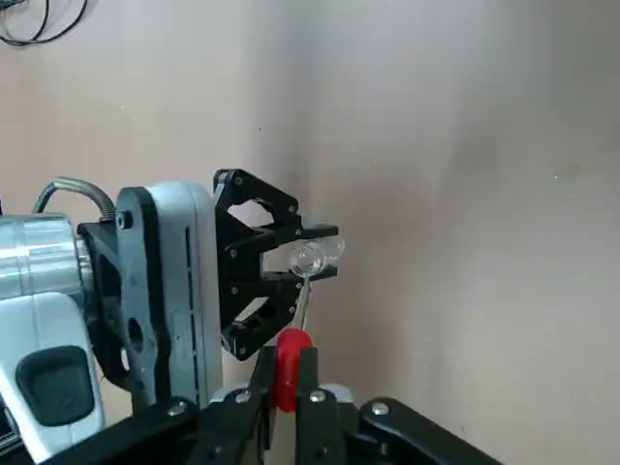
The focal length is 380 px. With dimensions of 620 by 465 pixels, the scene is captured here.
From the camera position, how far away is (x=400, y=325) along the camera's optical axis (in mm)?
444

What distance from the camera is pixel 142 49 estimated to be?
0.62 meters

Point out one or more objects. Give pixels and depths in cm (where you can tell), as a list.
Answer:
- red-tipped dropper (293, 368)
- vial (308, 258): 28.7 cm

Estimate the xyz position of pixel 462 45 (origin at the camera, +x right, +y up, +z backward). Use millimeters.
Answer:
(148, 186, -365)

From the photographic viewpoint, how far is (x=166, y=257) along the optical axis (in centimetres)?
14.6

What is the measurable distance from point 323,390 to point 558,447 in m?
0.40

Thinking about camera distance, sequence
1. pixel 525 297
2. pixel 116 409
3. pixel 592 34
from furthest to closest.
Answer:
pixel 116 409 → pixel 525 297 → pixel 592 34

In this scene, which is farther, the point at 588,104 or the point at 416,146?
the point at 416,146

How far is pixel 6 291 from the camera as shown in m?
0.16

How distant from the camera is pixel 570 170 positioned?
0.33 meters

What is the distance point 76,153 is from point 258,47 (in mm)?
512

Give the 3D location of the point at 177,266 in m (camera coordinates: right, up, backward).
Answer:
(-0.053, -0.013, -0.150)

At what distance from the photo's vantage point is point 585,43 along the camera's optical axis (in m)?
0.32

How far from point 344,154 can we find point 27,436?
383mm

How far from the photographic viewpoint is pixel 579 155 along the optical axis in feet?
1.07

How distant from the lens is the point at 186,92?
58.0 centimetres

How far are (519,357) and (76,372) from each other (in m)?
0.39
